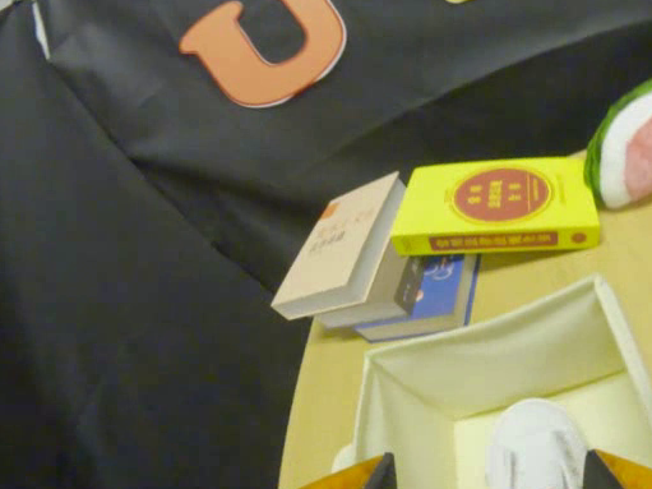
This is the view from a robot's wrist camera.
- closest between the yellow book at 498,206 and pixel 323,23: the yellow book at 498,206
- measured distance pixel 628,250 to the yellow book at 498,206: 177 millimeters
- pixel 329,54 range from camera: 703 millimeters
- pixel 643,488 depth: 75 millimeters
- pixel 574,193 distance to camera: 452 millimeters
- pixel 628,250 distance from viewpoint: 387 millimeters
- pixel 496,290 observed depth: 486 millimeters
- range to pixel 202,128: 855 millimeters
